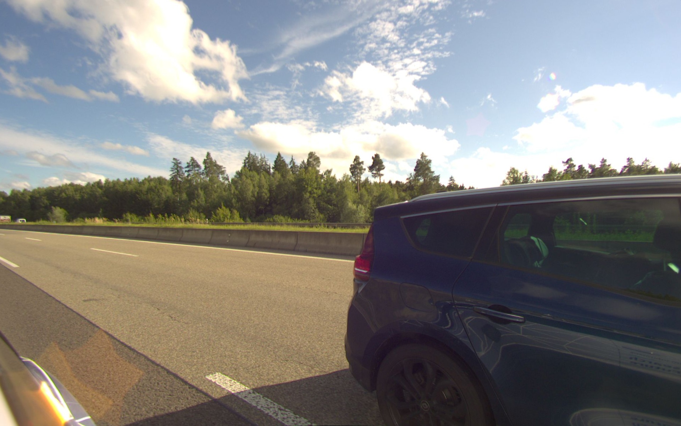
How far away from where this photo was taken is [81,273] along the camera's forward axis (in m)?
9.71

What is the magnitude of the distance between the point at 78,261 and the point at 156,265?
159 inches

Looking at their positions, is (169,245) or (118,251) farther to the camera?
(169,245)

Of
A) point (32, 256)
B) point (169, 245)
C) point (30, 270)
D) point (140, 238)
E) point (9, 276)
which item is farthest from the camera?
point (140, 238)

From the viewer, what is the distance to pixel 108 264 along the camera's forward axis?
11422 millimetres

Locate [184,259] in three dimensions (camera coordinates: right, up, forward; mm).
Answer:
(-5418, -1668, 12744)

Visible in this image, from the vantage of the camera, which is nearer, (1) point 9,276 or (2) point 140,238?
(1) point 9,276

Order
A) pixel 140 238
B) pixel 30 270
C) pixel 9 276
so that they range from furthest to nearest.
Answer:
1. pixel 140 238
2. pixel 30 270
3. pixel 9 276

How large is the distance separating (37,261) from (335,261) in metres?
11.4

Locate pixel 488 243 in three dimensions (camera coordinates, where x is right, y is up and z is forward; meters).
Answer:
(1.27, -0.25, 2.93)

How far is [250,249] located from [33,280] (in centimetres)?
862

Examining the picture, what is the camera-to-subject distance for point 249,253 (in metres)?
14.5

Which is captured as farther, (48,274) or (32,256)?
(32,256)

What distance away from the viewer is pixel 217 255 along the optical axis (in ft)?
45.7

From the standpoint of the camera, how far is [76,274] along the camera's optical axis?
9.65 meters

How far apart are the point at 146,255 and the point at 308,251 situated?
261 inches

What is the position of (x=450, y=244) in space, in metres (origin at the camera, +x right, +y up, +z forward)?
(0.67, -0.19, 2.07)

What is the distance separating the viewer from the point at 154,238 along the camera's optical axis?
24331 mm

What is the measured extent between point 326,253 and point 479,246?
35.5 feet

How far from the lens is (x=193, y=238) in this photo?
68.7ft

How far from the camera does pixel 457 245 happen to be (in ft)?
6.75

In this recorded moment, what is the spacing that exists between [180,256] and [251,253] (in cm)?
269

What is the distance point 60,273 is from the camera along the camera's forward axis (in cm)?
976
